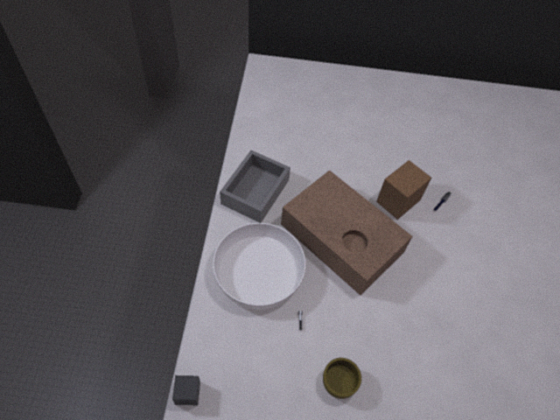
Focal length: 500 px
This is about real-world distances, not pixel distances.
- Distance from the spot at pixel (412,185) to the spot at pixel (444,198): 9.9 centimetres
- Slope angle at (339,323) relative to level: 0 degrees
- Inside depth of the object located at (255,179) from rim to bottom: 3.2 centimetres
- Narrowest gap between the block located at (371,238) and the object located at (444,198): 10.8 centimetres
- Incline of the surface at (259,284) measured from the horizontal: 0 degrees
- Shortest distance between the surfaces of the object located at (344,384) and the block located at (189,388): 17.6 centimetres
